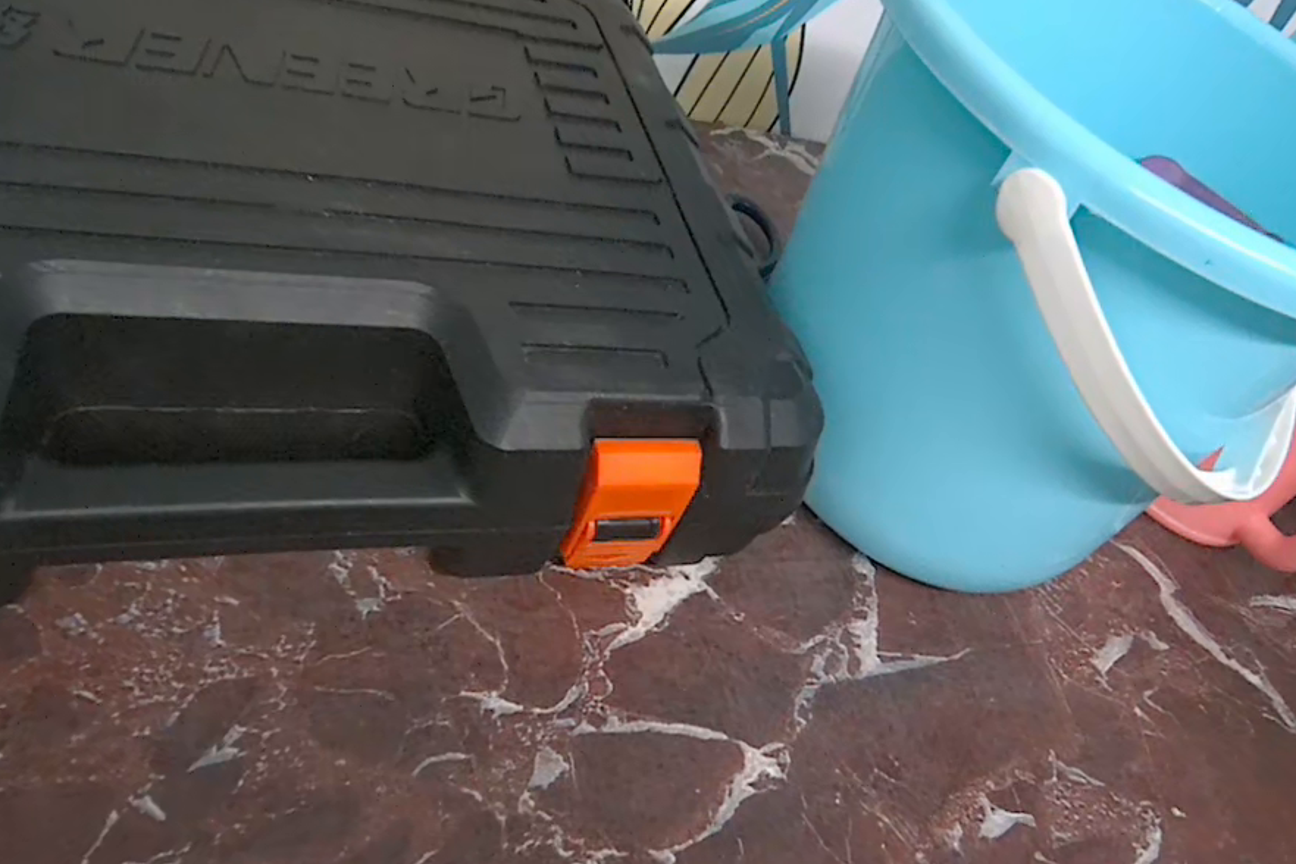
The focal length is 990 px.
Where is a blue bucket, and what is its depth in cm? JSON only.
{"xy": [1064, 328], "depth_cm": 26.5}
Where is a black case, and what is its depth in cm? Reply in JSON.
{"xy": [163, 218], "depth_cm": 27.7}
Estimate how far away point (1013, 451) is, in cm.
33.2
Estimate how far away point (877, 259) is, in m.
0.330
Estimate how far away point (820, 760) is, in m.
0.339
